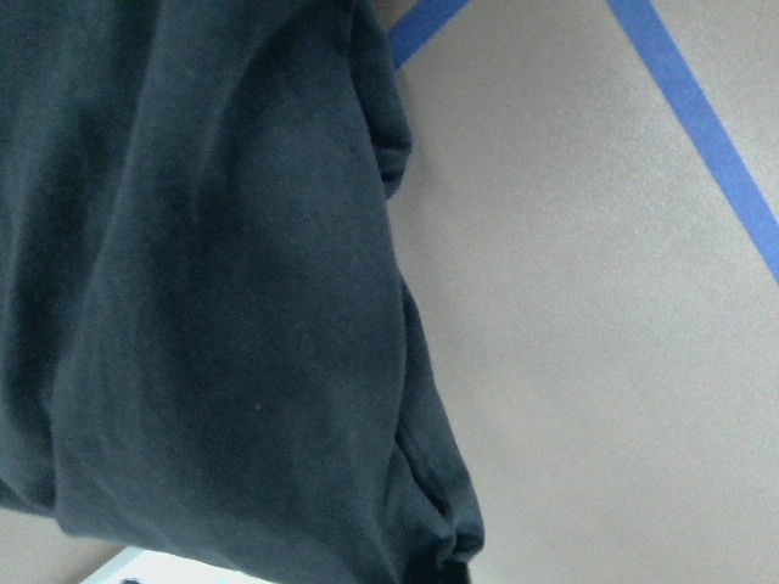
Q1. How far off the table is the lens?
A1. The camera is at 182 millimetres.

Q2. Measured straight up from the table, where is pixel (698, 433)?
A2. It's 0 millimetres up.

